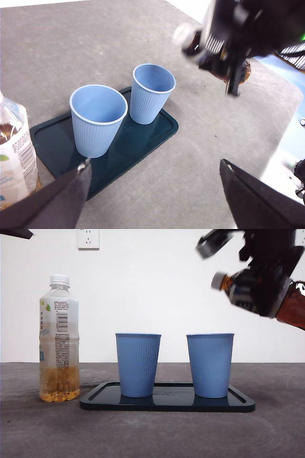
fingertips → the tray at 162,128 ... 35.4 cm
